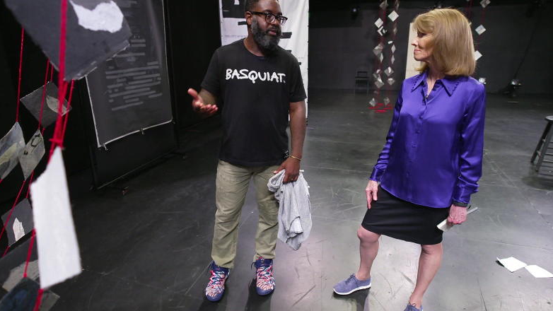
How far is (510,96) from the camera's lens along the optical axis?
26.3 ft

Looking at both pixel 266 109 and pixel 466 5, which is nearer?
pixel 266 109

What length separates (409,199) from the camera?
1.39 metres

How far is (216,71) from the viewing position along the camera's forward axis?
149cm

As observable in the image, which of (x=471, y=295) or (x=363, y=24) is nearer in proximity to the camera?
(x=471, y=295)

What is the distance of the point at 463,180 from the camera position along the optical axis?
130cm

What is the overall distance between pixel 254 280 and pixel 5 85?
246 cm

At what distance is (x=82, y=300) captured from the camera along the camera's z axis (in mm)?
1741

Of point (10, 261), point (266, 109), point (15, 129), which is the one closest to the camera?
point (10, 261)

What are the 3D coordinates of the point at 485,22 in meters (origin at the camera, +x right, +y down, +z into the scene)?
(5.35, -3.41, 8.25)

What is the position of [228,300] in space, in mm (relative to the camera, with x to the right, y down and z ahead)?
(-255, 763, 1739)

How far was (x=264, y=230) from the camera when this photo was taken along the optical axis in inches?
68.5

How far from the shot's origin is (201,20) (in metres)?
4.90

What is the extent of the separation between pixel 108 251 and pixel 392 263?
1.81m

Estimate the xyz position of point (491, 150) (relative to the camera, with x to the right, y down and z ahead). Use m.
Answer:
(2.73, -0.06, 4.15)

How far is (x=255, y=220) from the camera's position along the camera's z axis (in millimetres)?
2548

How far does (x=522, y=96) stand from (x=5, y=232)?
33.2 feet

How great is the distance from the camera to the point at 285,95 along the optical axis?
5.02 feet

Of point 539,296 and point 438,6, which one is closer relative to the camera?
point 539,296

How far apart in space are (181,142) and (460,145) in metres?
3.69

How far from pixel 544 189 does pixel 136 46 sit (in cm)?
400

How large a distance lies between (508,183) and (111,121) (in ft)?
12.4

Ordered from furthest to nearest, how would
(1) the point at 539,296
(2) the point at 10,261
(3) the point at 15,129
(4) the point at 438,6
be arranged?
(4) the point at 438,6, (1) the point at 539,296, (3) the point at 15,129, (2) the point at 10,261
